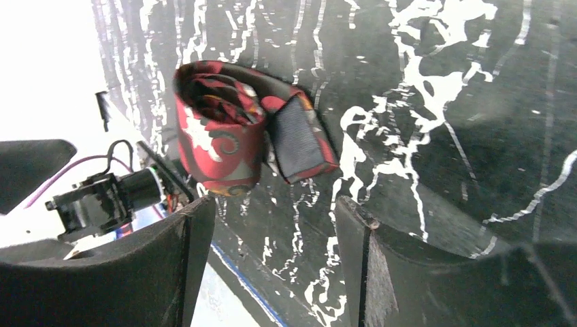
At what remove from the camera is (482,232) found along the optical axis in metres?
0.149

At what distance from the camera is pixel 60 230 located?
0.390 meters

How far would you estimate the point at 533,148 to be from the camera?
123 millimetres

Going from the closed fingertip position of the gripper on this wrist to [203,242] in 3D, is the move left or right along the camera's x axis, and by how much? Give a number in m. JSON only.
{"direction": "left", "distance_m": 0.030}

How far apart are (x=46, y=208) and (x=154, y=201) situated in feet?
0.455

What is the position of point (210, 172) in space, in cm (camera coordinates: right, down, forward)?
(-5.8, 0.4, 21.9)

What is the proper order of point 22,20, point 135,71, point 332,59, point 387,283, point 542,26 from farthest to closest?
point 22,20
point 135,71
point 332,59
point 542,26
point 387,283

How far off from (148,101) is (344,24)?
1.196 ft

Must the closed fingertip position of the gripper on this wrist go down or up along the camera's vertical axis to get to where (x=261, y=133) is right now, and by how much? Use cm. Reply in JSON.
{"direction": "up", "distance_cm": 4.2}

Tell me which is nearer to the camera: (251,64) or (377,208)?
(377,208)

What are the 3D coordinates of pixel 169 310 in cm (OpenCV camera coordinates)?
(-3.8, 4.5, 9.2)

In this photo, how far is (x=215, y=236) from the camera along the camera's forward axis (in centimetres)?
41.9

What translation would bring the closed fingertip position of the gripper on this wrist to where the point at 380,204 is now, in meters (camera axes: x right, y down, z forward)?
(0.067, 0.007, 0.041)

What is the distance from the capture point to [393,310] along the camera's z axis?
2.75 inches

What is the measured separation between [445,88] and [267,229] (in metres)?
0.218

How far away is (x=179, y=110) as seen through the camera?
8.37 inches

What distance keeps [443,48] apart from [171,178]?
425 mm

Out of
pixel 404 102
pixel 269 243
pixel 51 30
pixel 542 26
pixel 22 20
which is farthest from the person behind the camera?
pixel 51 30

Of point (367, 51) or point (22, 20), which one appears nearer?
point (367, 51)

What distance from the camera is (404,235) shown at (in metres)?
0.091

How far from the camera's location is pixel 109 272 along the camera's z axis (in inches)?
2.42

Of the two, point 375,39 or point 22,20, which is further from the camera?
point 22,20

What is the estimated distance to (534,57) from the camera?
0.374ft

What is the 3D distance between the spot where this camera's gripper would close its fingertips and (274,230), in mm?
152

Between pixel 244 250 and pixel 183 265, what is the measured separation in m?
0.268

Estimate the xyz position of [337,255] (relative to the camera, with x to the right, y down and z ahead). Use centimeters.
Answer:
(3.9, 7.1, 23.7)

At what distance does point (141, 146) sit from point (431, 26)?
1.675ft
